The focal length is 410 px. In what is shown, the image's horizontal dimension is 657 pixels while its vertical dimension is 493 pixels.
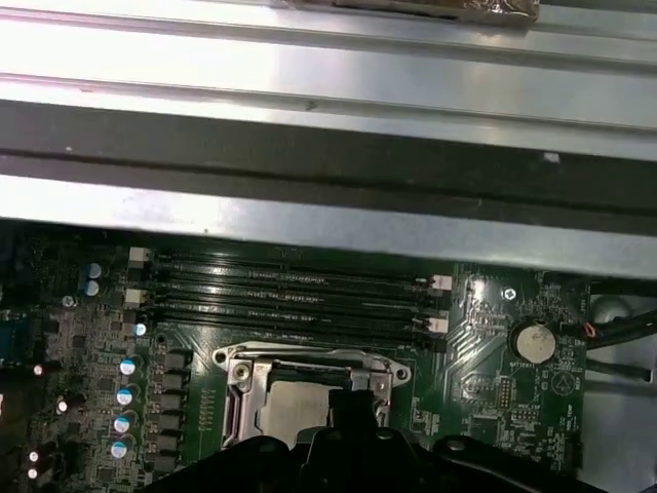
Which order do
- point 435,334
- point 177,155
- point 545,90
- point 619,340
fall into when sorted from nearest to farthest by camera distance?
point 177,155 → point 435,334 → point 619,340 → point 545,90

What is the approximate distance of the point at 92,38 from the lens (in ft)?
0.786

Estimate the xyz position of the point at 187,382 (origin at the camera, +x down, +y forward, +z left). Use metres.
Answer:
(0.068, 0.208, 0.071)

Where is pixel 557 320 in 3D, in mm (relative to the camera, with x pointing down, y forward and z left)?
(37, 212, -121)

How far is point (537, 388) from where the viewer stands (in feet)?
0.690

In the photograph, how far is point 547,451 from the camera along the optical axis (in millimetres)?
210

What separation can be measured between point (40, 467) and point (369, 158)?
0.234 metres

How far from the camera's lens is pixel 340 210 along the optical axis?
0.211 ft

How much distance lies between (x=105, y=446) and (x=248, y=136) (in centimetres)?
21.4

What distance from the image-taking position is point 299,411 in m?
0.202

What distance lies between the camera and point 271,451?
10.4 cm

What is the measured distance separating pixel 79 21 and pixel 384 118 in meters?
0.190

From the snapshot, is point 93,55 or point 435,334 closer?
point 435,334

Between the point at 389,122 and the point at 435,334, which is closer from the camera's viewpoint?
the point at 435,334

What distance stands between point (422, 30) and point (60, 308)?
0.841 ft

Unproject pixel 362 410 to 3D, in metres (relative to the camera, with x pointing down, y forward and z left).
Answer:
(0.050, 0.127, -0.011)

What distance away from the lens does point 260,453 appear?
0.102 meters

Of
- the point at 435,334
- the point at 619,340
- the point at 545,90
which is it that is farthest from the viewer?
the point at 545,90

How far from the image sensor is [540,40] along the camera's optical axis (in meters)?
0.240

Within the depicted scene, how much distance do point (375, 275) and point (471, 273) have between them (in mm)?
51

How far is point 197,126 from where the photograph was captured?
6.4 cm

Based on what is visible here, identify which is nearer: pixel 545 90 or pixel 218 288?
pixel 218 288

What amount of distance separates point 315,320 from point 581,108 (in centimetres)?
20.0
